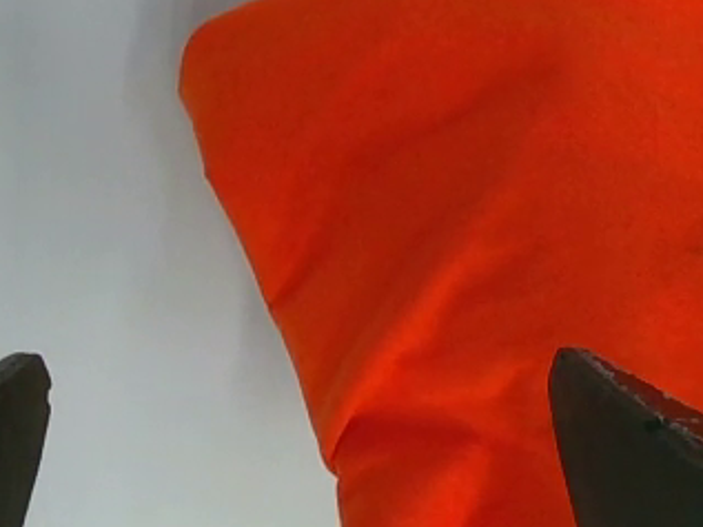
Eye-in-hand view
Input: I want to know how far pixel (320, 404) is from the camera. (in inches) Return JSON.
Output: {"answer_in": 9}
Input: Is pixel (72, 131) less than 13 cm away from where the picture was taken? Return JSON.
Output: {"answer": false}
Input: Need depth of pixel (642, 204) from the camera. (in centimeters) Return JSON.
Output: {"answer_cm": 19}
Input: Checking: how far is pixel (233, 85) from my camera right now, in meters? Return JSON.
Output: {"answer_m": 0.22}
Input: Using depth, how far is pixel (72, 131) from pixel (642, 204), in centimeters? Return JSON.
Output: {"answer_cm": 16}
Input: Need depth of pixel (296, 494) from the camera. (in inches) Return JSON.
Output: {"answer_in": 11}
